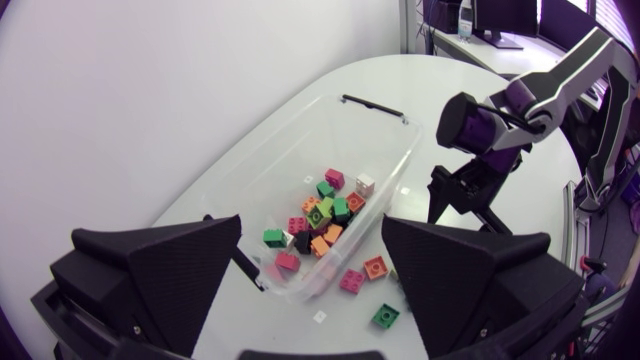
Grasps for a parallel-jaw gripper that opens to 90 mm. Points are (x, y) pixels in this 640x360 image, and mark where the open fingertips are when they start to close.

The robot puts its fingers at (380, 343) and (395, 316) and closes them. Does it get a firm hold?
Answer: No

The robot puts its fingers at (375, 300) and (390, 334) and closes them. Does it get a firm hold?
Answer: Yes

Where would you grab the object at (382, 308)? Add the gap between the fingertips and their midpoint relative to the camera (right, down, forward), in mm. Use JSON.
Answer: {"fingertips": [[371, 307], [398, 324]], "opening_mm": 53, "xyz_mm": [112, 232, 273]}

